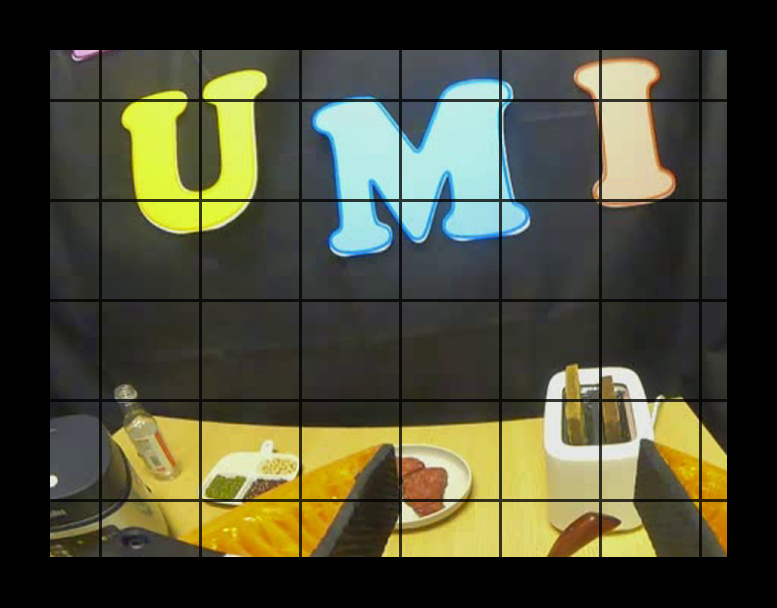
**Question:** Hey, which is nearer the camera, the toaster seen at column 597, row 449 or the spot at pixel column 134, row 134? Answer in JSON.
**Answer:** {"value": "toaster seen at column 597, row 449"}

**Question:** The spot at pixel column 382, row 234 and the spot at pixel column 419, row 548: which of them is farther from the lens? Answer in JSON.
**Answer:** {"value": "spot at pixel column 382, row 234"}

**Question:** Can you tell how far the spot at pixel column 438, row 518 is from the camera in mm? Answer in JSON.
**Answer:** {"value_mm": 593}

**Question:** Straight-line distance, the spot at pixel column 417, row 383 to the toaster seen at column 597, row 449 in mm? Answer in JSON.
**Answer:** {"value_mm": 490}

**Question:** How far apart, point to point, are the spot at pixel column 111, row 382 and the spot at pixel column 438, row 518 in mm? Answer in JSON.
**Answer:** {"value_mm": 833}

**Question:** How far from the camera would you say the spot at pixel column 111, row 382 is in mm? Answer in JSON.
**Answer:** {"value_mm": 1008}

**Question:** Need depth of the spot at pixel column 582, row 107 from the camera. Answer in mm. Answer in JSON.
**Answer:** {"value_mm": 781}

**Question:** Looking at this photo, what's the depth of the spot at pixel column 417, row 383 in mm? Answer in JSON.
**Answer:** {"value_mm": 925}

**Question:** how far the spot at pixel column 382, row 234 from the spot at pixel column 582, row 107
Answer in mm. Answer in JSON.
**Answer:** {"value_mm": 457}

